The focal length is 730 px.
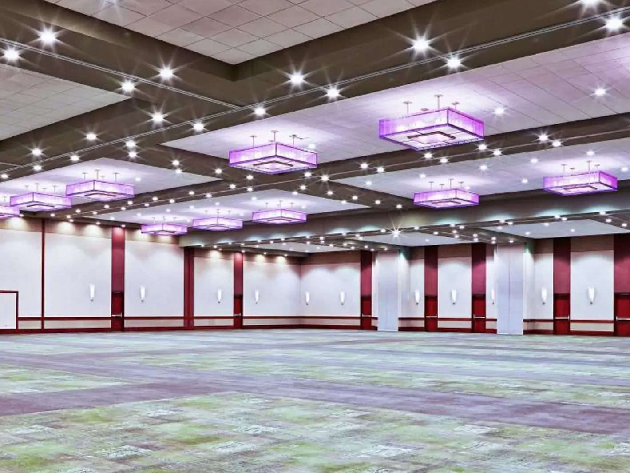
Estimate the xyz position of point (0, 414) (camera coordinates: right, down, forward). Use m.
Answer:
(-3.97, 2.24, 8.75)

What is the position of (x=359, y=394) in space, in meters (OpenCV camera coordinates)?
(0.68, 2.51, 11.58)

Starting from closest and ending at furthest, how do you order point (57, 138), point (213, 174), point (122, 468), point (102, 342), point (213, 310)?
point (122, 468), point (57, 138), point (213, 174), point (102, 342), point (213, 310)

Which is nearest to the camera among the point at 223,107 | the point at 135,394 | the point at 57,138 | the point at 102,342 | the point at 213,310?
the point at 135,394

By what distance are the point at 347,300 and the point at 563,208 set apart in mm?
23327

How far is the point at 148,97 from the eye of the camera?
13.4 meters

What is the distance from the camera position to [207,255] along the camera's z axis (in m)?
44.0

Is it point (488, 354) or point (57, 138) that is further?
point (488, 354)

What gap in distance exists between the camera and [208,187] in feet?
82.4

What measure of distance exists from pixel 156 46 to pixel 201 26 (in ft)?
3.05

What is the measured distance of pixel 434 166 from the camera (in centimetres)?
2214

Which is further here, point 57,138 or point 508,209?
point 508,209

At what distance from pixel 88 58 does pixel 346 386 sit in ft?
22.5

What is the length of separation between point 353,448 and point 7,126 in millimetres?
13517

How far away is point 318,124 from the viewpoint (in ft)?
56.2

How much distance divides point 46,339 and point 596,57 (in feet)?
74.1

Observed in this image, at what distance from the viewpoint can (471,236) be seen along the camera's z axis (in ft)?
126

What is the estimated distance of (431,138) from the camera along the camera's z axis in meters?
15.3

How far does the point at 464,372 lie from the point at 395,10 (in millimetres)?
8224

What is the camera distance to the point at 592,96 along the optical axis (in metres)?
15.4

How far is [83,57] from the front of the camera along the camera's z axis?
1108 cm

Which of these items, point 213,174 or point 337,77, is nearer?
point 337,77

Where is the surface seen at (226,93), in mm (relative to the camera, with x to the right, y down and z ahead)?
(-1621, -2554, 13253)
